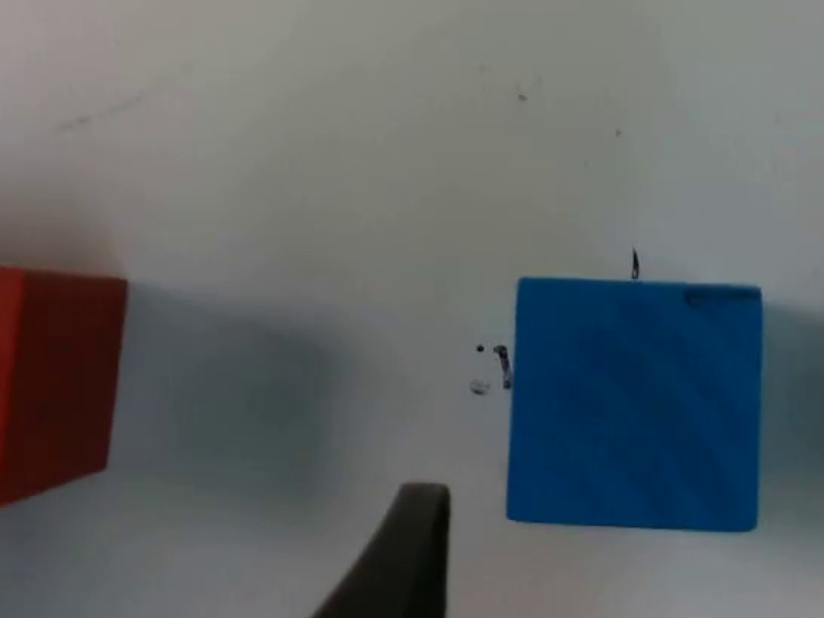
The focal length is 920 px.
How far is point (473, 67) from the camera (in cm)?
24.5
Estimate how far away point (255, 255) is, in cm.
24.4
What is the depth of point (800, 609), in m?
0.229
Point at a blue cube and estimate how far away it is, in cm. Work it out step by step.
Position in the image: (634, 401)
Endpoints: (512, 394), (760, 406)
Size in pixels = sqrt((760 - 512)^2 + (406 - 394)^2) = 248 px
True size ≈ 4.9 cm
Depth = focal length * true size / size in pixels = 920 * 4.9 / 248 = 18.2 cm
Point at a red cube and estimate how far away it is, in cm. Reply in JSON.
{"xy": [53, 380], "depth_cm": 20.8}
